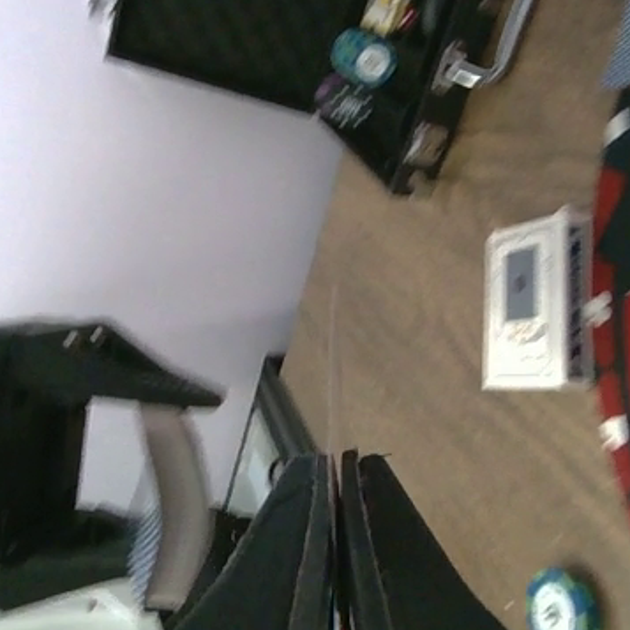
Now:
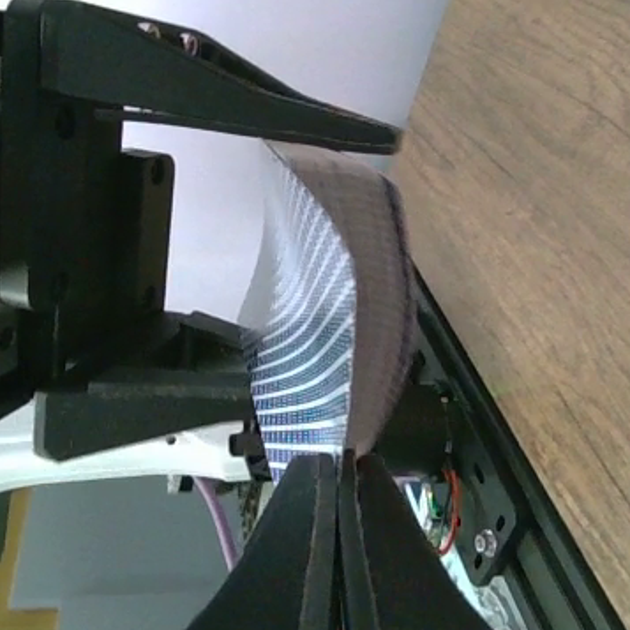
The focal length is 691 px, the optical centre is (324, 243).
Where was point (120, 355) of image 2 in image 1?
[54, 534]
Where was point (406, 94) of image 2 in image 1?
[298, 284]
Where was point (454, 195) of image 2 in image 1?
[333, 373]
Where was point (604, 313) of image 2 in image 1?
[434, 472]
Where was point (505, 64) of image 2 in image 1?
[364, 270]
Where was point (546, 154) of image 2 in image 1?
[392, 344]
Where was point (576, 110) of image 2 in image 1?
[409, 311]
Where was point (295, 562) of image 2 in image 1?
on the gripper
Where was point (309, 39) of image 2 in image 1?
[215, 243]
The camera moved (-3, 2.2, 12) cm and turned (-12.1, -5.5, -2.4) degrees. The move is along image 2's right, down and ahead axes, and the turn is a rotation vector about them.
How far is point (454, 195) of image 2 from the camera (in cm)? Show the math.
Match in image 1: (333, 373)
Lens distortion: small
Without the rotation = (333, 373) rotated by (12.1, 5.5, 2.4) degrees = (397, 227)
Disparity in x = 397 - 454 = -57 px
Pixels from centre = 397 - 324 = 73 px
Depth = (focal length * move right - pixels from centre * move ahead) / disparity = (691 * (-3) - 73 * 12) / (-57) = (-2073 - 876) / (-57) = -2949 / (-57) = 51.7 cm
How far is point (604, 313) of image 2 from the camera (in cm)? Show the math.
Match in image 1: (434, 472)
Lens distortion: small
Without the rotation = (434, 472) rotated by (12.1, 5.5, 2.4) degrees = (490, 327)
Disparity in x = 490 - 604 = -114 px
Pixels from centre = 490 - 324 = 166 px
Depth = (focal length * move right - pixels from centre * move ahead) / disparity = (691 * (-3) - 166 * 12) / (-114) = (-2073 - 1992) / (-114) = -4065 / (-114) = 35.7 cm
